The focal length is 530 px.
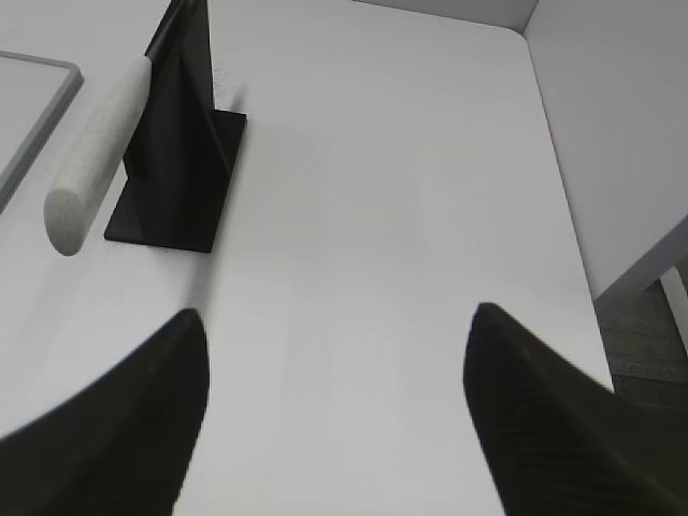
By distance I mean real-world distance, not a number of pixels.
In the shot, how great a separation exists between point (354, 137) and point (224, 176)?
132 mm

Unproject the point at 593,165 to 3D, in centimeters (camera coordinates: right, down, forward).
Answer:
(21.8, -6.3, 46.6)

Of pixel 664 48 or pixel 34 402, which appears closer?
pixel 34 402

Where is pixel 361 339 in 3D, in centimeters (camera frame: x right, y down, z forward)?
(1.2, 7.3, 37.6)

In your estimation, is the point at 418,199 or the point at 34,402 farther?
the point at 418,199

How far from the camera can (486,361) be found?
0.107 metres

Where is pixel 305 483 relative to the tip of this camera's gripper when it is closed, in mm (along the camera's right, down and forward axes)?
(-23, 122, 196)

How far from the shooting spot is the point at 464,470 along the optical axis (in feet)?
1.100

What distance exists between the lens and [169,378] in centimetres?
9.3

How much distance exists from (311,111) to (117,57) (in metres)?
0.194

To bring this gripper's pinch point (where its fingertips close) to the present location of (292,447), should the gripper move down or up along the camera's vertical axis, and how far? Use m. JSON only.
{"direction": "down", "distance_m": 0.105}

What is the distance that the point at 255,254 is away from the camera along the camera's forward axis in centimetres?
40.5

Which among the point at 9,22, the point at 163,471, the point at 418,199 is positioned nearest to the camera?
the point at 163,471

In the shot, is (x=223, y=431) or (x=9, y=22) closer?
(x=223, y=431)

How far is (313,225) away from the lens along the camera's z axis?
42.9cm

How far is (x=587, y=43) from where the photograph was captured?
20.01 inches

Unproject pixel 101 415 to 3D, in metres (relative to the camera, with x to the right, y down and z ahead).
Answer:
(-0.035, 0.026, 0.077)

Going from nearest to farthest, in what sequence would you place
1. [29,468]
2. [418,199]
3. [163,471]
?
1. [29,468]
2. [163,471]
3. [418,199]

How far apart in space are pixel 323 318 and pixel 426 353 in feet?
0.255

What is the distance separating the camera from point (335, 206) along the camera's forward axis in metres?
0.444

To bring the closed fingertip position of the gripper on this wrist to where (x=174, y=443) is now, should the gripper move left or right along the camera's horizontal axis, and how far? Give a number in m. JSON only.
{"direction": "left", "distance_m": 0.030}

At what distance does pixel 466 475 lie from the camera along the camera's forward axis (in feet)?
1.093

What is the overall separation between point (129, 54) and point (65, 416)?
0.517 metres

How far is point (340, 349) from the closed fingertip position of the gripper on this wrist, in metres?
0.254

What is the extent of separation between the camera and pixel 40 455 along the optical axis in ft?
0.220

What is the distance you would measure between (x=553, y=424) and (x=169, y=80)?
0.322 metres

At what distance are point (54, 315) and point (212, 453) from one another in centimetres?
14.3
